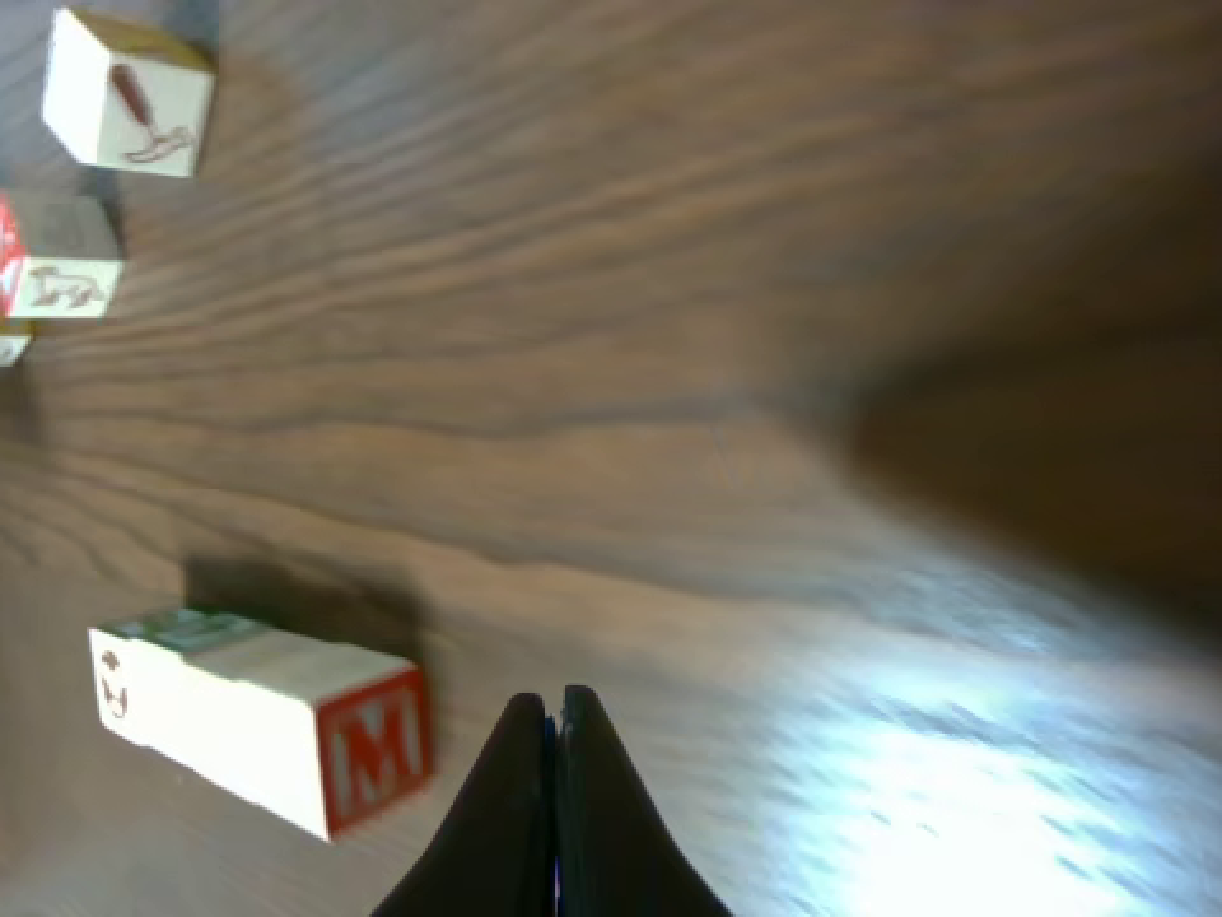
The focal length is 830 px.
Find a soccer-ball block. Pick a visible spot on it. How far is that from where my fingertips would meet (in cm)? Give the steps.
Where the fingertips would meet: at (535, 758), depth ≈ 9.5 cm
Soccer-ball block: at (128, 77), depth ≈ 20.6 cm
Ahead = object depth - fingertip depth = 20.6 - 9.5 = 11.1 cm
Right of the fingertips ≈ -10.3 cm
Down from the fingertips ≈ -13.0 cm
Distance = √(ahead² + right² + down²) = √(11.1² + (-10.3)² + (-13.0)²) = 20.0 cm
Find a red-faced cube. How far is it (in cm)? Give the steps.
Position in the image: (49, 240)
Opposite edges: (53, 194), (53, 317)
Size in the image = 317 - 194 = 123 px
Real size ≈ 3.9 cm
Distance = focal length × real size / size in the image = 830 × 3.9 / 123 = 26.3 cm
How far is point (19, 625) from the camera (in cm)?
39.2
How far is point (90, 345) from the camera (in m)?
0.299
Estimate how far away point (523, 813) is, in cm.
6.8
